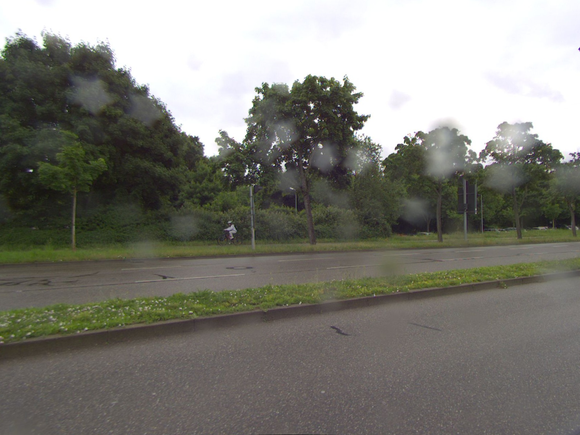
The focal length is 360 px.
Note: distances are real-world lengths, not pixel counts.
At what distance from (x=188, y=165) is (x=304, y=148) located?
23.2 m

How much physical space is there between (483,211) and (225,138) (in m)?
55.9

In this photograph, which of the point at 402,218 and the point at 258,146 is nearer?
the point at 258,146

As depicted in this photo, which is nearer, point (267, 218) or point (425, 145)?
point (267, 218)

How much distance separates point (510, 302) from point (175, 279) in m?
7.31

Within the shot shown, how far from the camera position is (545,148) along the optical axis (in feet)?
107

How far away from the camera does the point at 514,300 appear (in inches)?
259

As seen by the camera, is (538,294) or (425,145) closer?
(538,294)

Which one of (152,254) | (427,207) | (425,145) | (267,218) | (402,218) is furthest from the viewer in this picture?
(402,218)

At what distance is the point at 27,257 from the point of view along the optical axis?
45.6 ft

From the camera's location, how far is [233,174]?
2038 cm

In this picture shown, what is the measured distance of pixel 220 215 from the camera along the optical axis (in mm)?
26246

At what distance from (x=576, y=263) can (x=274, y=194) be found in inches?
1398

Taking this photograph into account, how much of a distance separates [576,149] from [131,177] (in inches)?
1738

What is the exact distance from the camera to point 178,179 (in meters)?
23.9

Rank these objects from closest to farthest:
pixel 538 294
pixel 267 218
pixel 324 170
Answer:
pixel 538 294 < pixel 324 170 < pixel 267 218

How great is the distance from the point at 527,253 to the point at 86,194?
24.1 metres

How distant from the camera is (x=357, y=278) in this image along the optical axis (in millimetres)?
6939

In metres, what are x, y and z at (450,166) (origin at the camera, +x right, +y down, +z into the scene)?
(12.40, -3.77, 27.35)

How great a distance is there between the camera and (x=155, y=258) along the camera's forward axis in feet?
51.7

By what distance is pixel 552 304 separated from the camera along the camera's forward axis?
20.8 feet

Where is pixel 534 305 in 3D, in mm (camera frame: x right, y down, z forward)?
(4218, 1464, 6080)

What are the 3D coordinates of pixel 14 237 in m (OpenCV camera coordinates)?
(-14.85, 1.06, 19.51)
